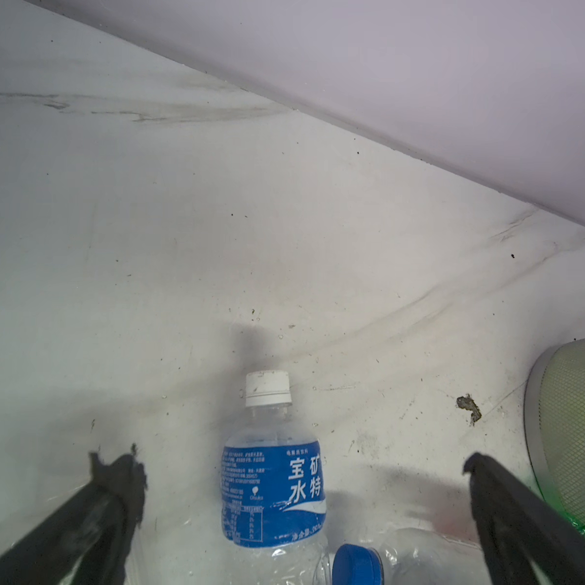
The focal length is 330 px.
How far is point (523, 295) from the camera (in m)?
0.40
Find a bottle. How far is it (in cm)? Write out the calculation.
Position in the image: (273, 466)
Opposite edges: (221, 481), (322, 476)
Size in the image = sqrt((322 - 221)^2 + (481 - 476)^2) = 101 px
Actual size ≈ 6.1 cm
Distance = focal length * actual size / size in the image = 330 * 6.1 / 101 = 19.9 cm
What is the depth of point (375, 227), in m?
0.35
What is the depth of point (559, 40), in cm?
30.8
